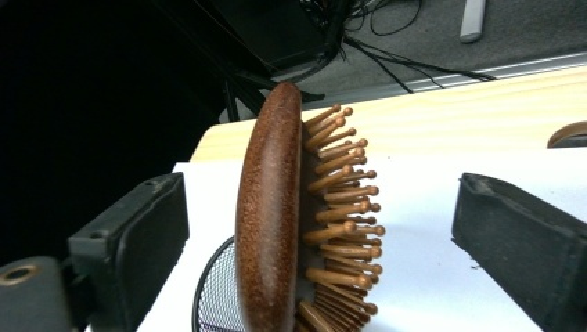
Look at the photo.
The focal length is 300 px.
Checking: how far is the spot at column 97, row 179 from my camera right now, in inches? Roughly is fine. I'd say 43 inches.
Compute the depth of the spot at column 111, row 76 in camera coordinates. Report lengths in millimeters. 1122 millimeters, roughly.
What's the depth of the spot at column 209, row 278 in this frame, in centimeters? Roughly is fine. Roughly 22 centimeters from the viewpoint.
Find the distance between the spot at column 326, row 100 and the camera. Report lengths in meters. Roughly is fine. I'd say 1.45 meters.
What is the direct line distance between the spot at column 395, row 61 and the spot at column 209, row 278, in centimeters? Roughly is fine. Best guess: 132 centimeters.
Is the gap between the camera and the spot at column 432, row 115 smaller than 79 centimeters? Yes.
